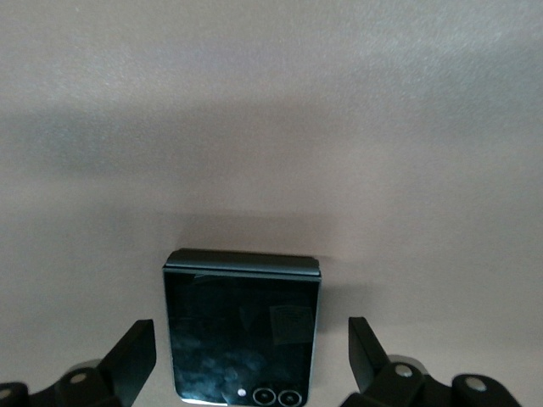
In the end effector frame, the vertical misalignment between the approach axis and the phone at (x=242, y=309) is 0.014 metres up.
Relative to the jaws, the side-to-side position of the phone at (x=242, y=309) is 0.003 metres left.
